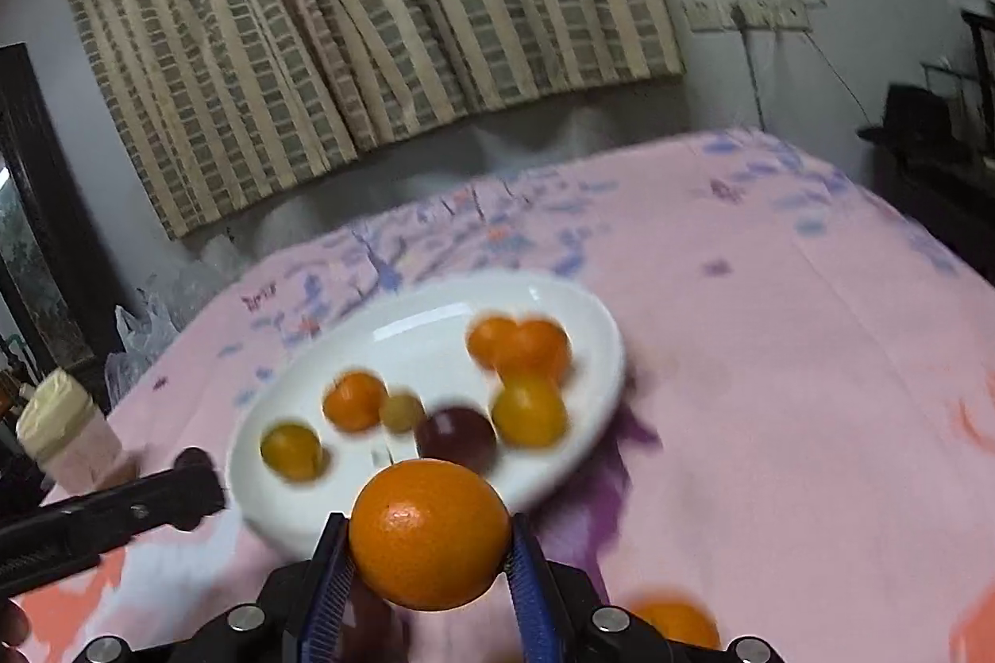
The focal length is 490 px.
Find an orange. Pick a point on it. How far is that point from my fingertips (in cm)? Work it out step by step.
Where the fingertips would meet: at (434, 538), depth: about 12.9 cm
Orange: at (429, 530), depth: about 10.5 cm
Ahead = object depth - fingertip depth = 10.5 - 12.9 = -2.4 cm
Right of the fingertips: about -0.1 cm
Down from the fingertips: about -0.9 cm
Straight-line distance = sqrt(ahead^2 + right^2 + down^2) = sqrt((-2.4)^2 + (-0.1)^2 + (-0.9)^2) = 2.6 cm
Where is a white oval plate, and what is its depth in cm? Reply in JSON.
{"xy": [407, 337], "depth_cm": 38.5}
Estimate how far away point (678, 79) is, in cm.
83.6
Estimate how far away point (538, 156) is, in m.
1.048
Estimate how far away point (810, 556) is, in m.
0.146
